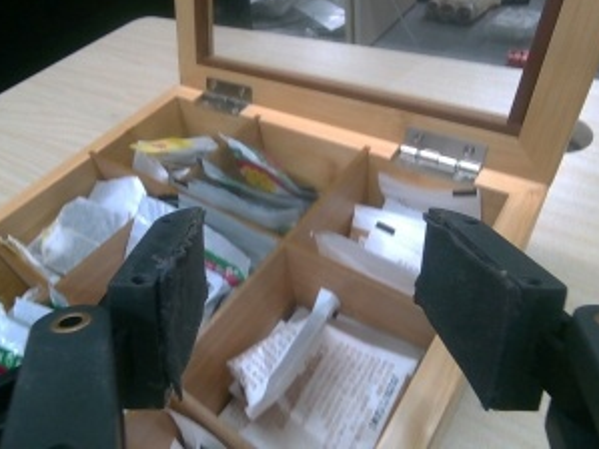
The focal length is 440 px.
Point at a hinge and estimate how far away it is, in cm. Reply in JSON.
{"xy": [431, 153], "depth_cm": 20.4}
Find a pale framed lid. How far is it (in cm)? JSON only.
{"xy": [335, 83], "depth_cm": 23.1}
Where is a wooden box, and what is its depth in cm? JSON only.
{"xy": [329, 123], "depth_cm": 23.3}
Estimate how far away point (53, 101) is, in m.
0.469
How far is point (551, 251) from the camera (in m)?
0.243
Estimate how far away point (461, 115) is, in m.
0.194
